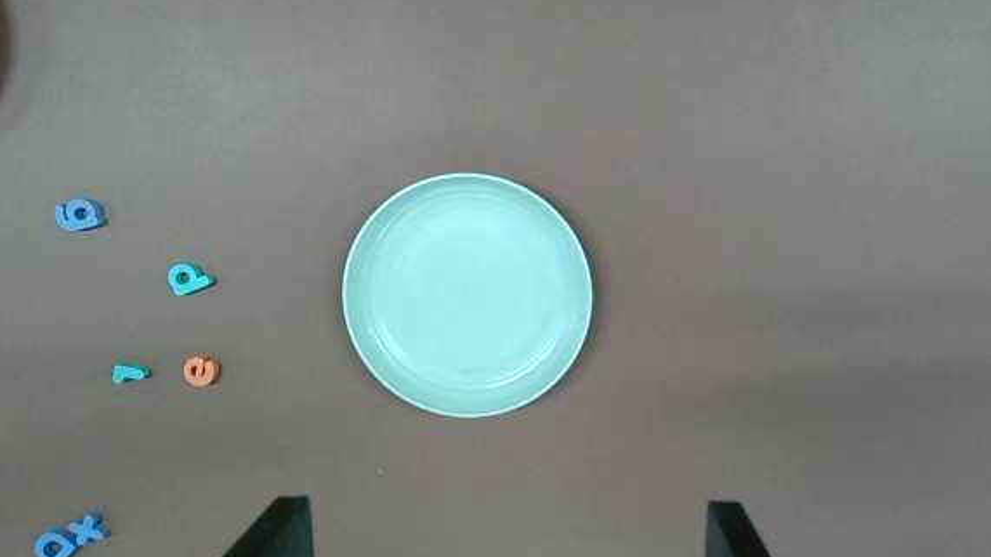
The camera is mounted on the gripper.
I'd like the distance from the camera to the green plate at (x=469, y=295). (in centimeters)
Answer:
About 55.7cm.
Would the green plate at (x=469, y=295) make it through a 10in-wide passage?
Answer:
Yes.
